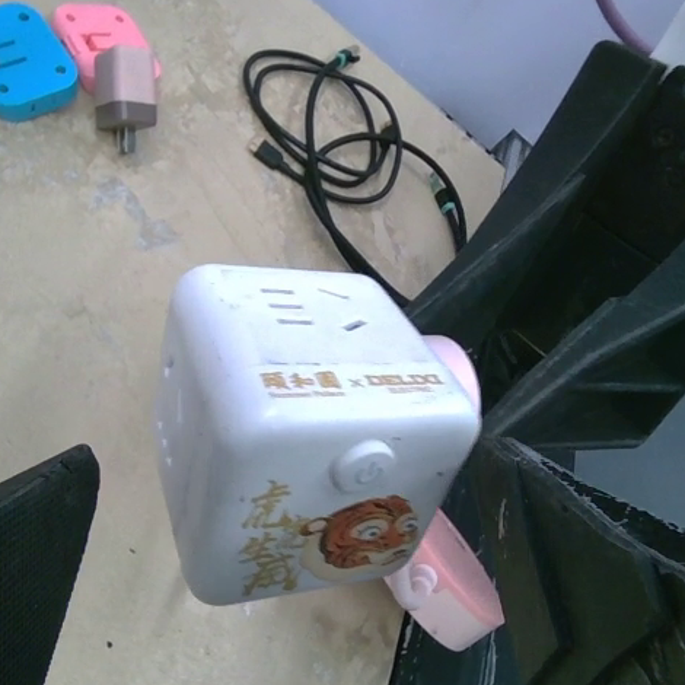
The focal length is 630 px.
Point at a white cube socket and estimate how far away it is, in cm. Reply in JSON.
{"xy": [316, 414], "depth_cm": 11.1}
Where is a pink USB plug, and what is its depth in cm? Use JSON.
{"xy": [94, 28], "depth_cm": 41.2}
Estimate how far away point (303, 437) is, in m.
0.11
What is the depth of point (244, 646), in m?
0.32
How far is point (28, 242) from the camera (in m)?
0.34
